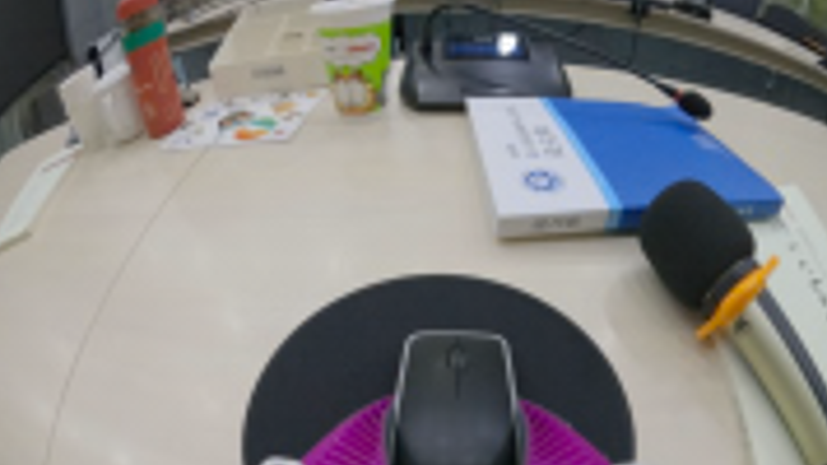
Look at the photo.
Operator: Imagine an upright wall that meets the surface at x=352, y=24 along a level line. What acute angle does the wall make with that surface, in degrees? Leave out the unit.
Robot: 5
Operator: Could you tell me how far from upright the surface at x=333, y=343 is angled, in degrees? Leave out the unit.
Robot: 89
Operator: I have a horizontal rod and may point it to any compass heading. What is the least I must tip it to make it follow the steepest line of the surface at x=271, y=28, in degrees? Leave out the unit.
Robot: 28
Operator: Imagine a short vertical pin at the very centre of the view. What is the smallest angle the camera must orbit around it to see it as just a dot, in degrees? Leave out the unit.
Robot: 48
